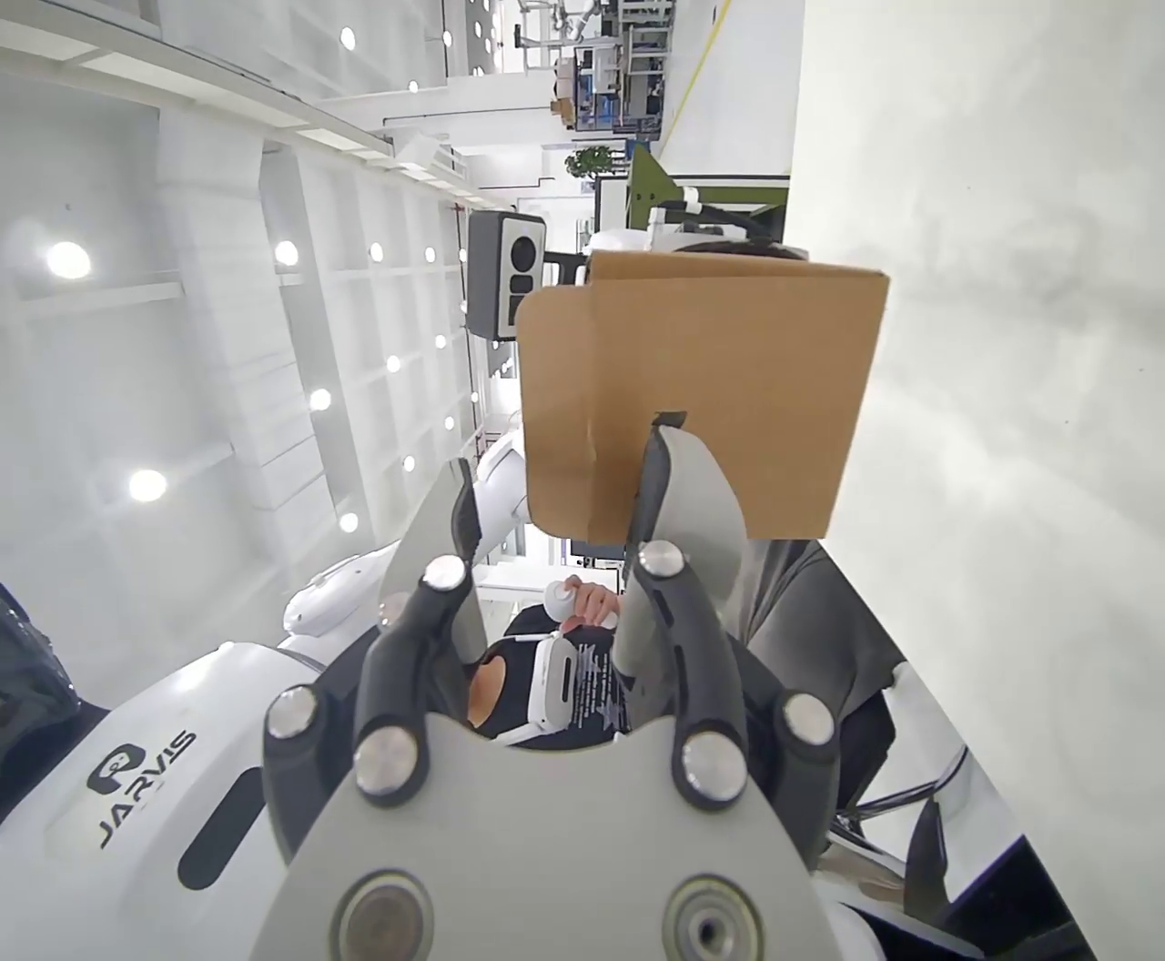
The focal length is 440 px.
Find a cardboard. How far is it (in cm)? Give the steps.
Location: (762, 348)
Edges: (521, 398), (861, 398)
Apparent span = 861 - 521 = 340 px
Real span ~ 9.7 cm
Depth = focal length * real span / apparent span = 440 * 9.7 / 340 = 12.6 cm
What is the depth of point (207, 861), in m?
0.213
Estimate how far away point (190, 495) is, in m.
3.310
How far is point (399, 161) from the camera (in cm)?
424.9
